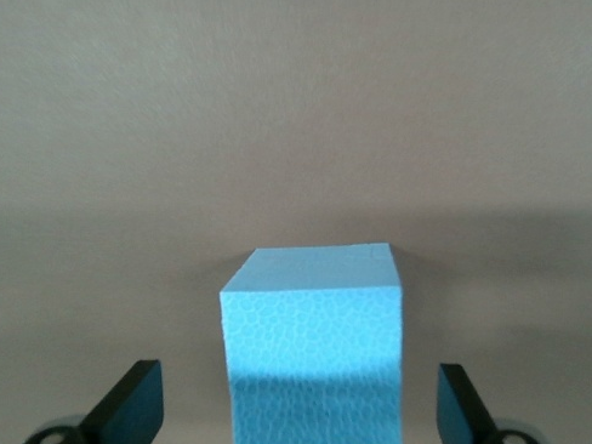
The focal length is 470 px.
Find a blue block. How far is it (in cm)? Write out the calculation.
Location: (312, 316)
Edges: (226, 351), (401, 349)
Apparent size = √((401 - 226)² + (351 - 349)²) = 175 px
True size ≈ 5.5 cm
Distance from the camera = focal length × true size / apparent size = 470 × 5.5 / 175 = 14.8 cm
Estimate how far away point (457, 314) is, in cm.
21.2
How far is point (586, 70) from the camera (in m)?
0.20
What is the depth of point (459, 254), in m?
0.21
